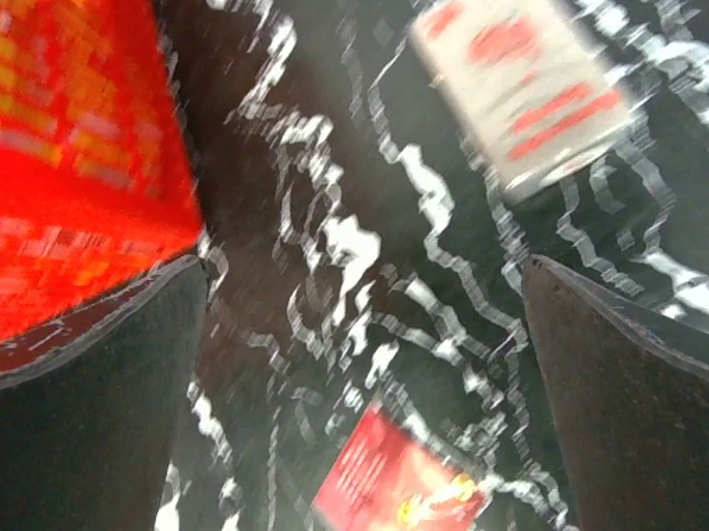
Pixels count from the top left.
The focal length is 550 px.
how much left or right till im lined up with the small red packet @ (385, 485)
(in cm) Number only. Use signs: + is left.
-0.8
